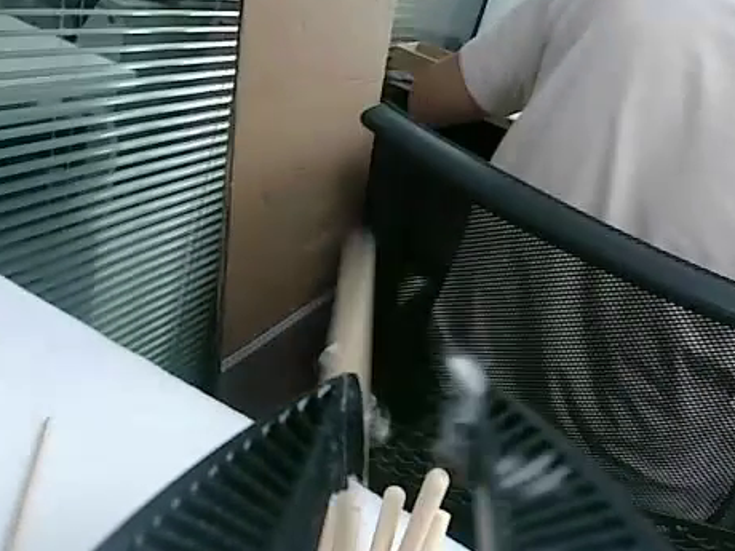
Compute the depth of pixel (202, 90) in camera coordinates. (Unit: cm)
117.3 cm.
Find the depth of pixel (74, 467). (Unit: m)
0.416 m.
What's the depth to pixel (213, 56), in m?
1.162 m.
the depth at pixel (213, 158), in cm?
126.1 cm.
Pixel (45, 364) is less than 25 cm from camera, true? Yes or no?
No.
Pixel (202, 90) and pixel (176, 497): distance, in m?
1.147 m.
